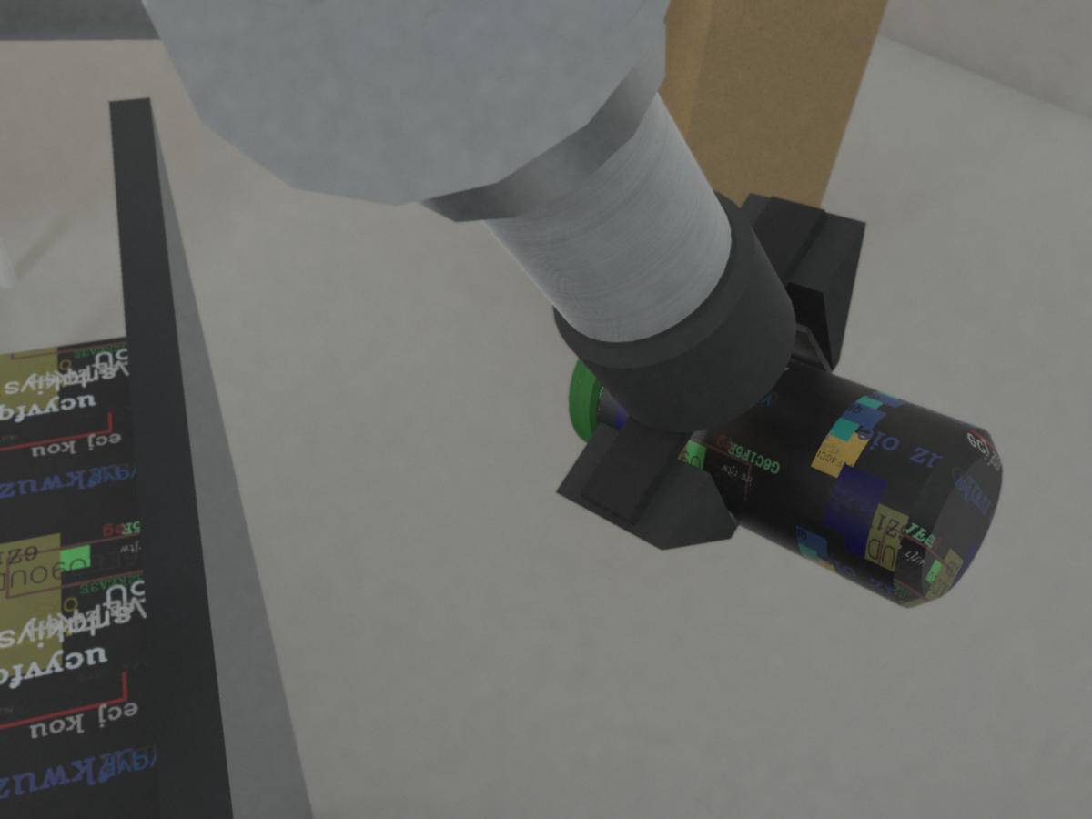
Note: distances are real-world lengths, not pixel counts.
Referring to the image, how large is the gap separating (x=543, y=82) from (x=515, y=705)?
1.246 metres

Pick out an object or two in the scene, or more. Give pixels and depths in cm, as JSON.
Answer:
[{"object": "jar", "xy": [843, 478], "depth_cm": 33.8}]

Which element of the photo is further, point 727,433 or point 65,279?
point 65,279

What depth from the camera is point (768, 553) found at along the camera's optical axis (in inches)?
60.87

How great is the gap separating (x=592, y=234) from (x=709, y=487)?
0.355ft

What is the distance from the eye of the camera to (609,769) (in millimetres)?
1315

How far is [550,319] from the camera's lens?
1835mm

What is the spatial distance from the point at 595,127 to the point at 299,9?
0.075m

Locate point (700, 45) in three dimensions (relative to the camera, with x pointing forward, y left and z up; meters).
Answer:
(1.462, -0.209, 0.493)

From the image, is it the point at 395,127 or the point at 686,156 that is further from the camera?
the point at 686,156

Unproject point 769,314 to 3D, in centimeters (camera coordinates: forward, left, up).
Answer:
(30.2, -6.3, 2.7)

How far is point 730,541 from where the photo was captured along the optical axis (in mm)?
1555

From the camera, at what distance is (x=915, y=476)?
326 mm

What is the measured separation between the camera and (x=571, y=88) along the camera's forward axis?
0.197m

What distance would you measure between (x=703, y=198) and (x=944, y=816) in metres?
1.251

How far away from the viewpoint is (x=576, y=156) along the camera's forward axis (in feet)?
0.732

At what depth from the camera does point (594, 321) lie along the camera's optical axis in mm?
284

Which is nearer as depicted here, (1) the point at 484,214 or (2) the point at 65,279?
(1) the point at 484,214
